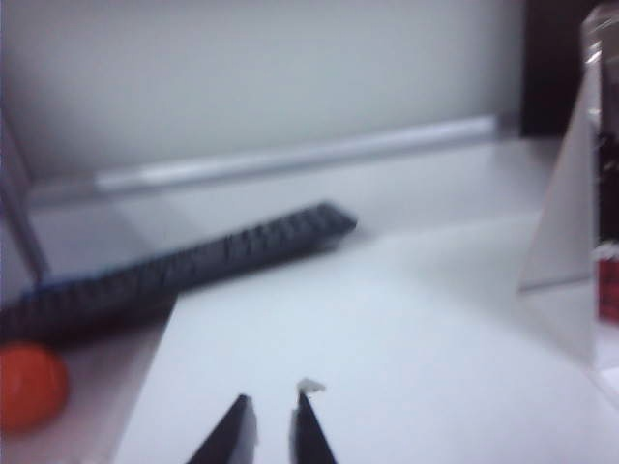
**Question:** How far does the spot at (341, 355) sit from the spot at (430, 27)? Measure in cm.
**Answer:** 45.2 centimetres

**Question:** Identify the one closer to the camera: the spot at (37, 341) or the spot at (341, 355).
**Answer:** The spot at (341, 355)

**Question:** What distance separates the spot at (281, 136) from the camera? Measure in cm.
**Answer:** 63.0 centimetres

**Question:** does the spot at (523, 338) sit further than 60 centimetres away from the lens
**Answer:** Nope

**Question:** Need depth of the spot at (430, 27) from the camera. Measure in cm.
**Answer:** 58.0 centimetres

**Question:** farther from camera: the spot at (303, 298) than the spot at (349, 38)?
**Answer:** Nope

